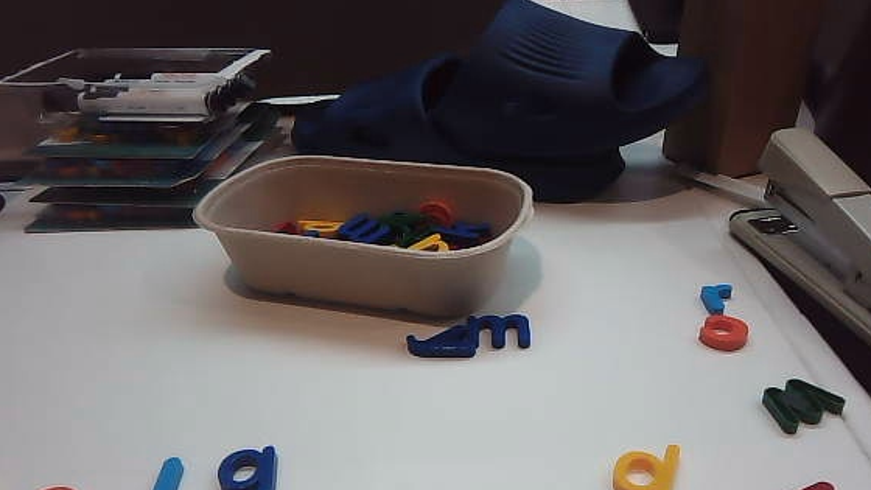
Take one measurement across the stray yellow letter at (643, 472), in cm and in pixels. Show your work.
Physical size ≈ 2.4 cm
Endpoints: (613, 466), (675, 479)
Apparent size = √((675 - 613)² + (479 - 466)²) = 63 px
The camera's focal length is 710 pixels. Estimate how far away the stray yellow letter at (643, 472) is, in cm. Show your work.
Distance from the camera = focal length · physical size / apparent size = 710 · 2.4 / 63 = 27.0 cm
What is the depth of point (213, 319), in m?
0.399
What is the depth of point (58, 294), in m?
0.428
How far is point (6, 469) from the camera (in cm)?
30.6
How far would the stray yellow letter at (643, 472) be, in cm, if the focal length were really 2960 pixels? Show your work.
Distance from the camera = focal length · physical size / apparent size = 2960 · 2.4 / 63 = 112.8 cm
